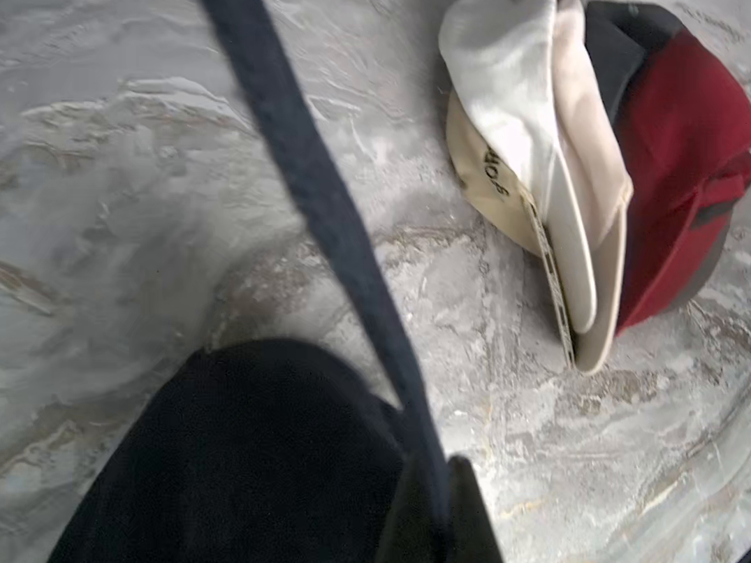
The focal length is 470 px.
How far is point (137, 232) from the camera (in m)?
0.284
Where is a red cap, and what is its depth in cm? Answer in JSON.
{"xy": [687, 129], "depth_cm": 29.1}
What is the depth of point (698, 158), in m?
0.287
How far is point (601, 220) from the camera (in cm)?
28.9
